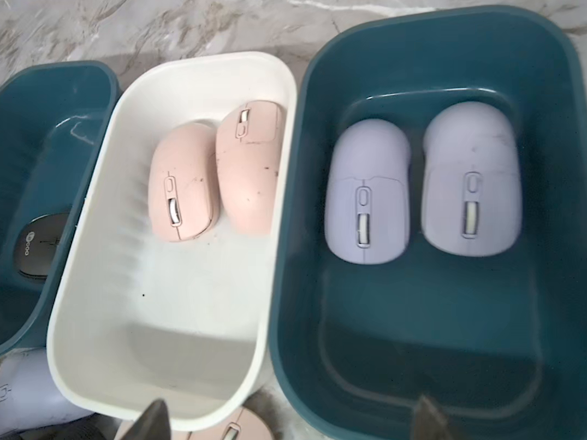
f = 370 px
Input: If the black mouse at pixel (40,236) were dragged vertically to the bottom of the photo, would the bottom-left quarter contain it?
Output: Yes
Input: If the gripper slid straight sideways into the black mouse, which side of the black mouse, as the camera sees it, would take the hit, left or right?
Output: Right
